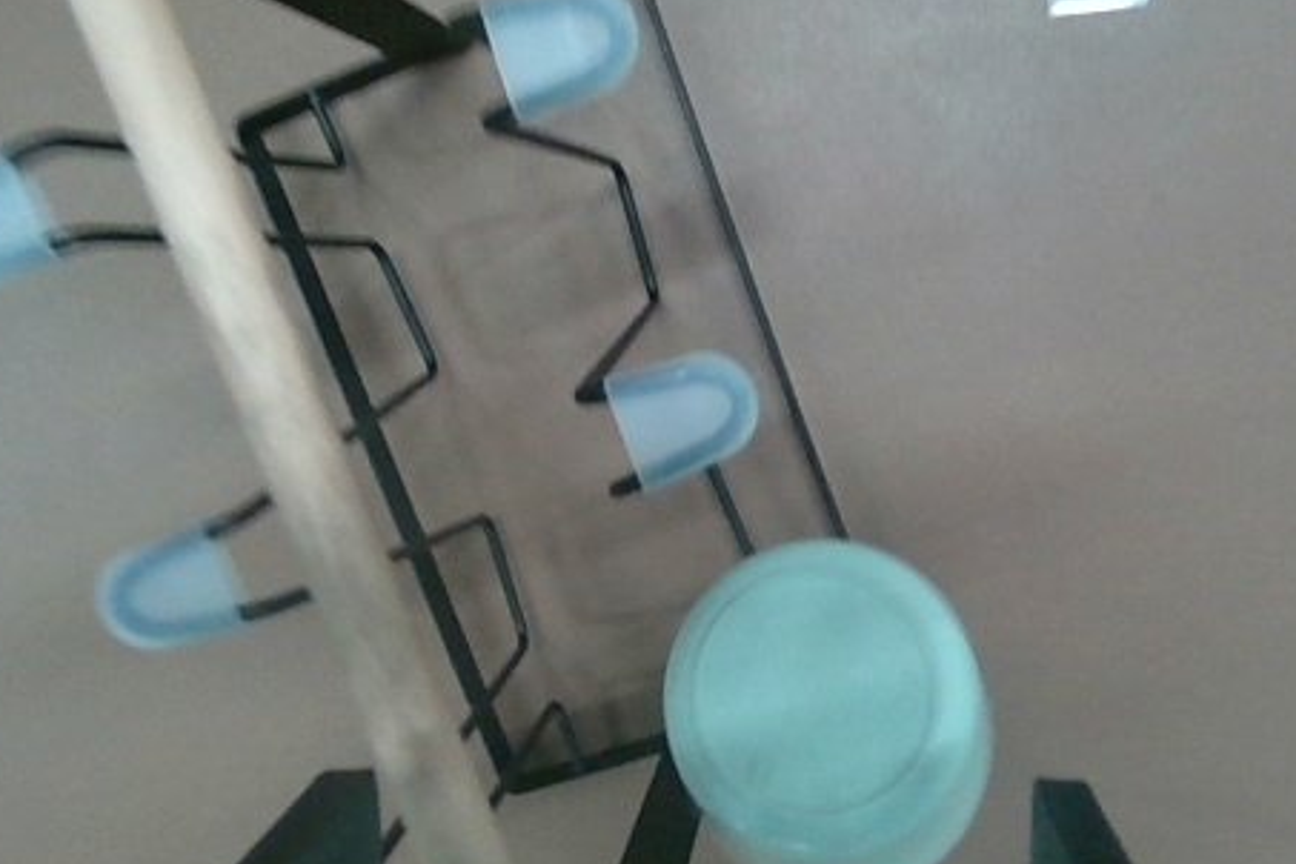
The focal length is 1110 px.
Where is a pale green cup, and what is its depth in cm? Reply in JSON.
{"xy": [828, 716], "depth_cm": 22.2}
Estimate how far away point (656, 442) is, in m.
0.191
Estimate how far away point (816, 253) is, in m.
0.337
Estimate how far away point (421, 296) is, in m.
0.345
